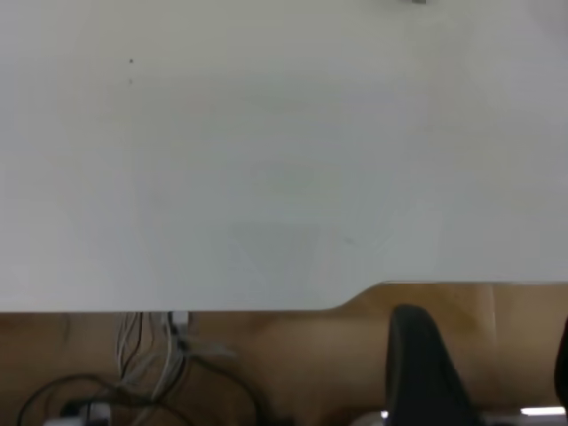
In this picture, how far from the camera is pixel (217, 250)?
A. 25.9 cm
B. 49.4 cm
B
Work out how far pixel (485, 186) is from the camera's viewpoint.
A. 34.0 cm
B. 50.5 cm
B
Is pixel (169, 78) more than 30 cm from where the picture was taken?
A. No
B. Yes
B
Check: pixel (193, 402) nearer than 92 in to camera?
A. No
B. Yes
B
